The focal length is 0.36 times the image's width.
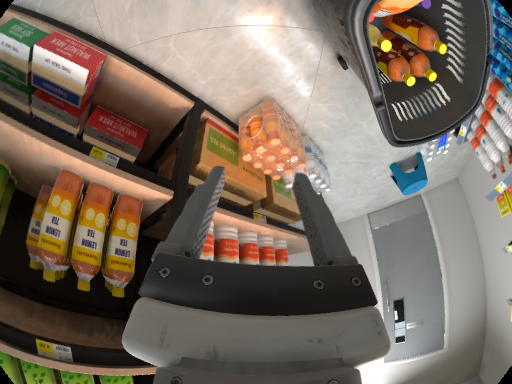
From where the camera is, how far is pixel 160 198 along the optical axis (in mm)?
431

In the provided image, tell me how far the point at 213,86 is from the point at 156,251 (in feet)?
2.307

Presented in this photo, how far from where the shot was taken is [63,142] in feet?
0.776

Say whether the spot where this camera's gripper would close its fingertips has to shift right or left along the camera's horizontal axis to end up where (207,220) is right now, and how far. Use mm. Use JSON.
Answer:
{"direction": "left", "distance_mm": 32}

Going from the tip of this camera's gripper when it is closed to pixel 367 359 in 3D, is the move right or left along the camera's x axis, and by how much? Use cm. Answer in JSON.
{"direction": "right", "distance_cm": 2.8}

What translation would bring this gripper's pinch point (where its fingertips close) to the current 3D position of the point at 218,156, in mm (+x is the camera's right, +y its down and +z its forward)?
(-135, -111, 469)

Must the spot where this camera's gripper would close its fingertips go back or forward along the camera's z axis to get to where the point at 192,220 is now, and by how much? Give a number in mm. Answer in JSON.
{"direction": "back", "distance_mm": 74}

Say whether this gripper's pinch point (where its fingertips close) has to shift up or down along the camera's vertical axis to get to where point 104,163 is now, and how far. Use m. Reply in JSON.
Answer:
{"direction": "up", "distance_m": 0.049}

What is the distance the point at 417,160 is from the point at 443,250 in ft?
4.170

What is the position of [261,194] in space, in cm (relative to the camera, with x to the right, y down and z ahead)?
(2.3, 1.0, 77.0)

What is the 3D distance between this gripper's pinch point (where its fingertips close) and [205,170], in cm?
46.3

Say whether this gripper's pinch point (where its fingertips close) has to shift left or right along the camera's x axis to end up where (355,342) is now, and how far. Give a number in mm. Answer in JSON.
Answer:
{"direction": "right", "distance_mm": 25}

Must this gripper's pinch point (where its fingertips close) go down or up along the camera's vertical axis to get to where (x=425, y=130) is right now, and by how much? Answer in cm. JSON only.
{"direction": "up", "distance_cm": 15.7}

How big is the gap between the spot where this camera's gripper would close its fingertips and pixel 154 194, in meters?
0.351

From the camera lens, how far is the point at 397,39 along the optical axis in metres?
0.314

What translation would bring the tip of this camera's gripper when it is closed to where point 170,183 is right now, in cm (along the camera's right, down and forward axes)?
(-22.5, -0.9, 28.0)

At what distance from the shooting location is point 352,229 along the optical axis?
2156 mm

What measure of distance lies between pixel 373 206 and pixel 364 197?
0.414 meters

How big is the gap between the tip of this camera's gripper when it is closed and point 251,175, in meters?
0.590

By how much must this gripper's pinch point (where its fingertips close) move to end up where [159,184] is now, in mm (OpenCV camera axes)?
(-243, -6, 253)
